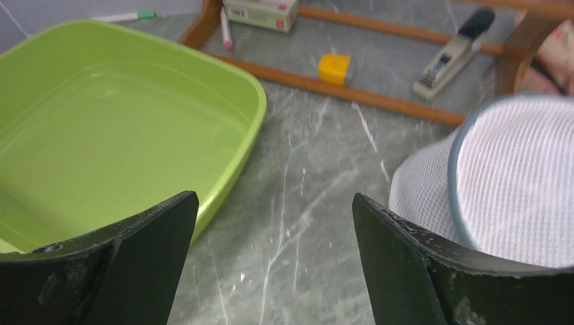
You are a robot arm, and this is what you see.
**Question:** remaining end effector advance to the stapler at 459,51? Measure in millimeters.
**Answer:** 286 mm

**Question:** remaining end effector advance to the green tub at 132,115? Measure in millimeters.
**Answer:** 236 mm

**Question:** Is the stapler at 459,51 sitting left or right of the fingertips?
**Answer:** Right

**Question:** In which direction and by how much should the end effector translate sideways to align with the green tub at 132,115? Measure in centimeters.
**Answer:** Left by 21.8 cm

